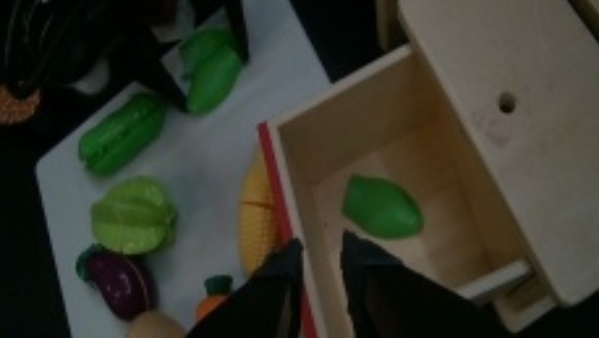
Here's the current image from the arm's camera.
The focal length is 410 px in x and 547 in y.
Tap the purple eggplant on its right side, camera view. Does the purple eggplant end up farther or closer, relative to the yellow corn cob? Answer: Farther
If you cropped inward from the right edge of this photo, which would be cut off first, the purple eggplant or the yellow corn cob? Answer: The yellow corn cob
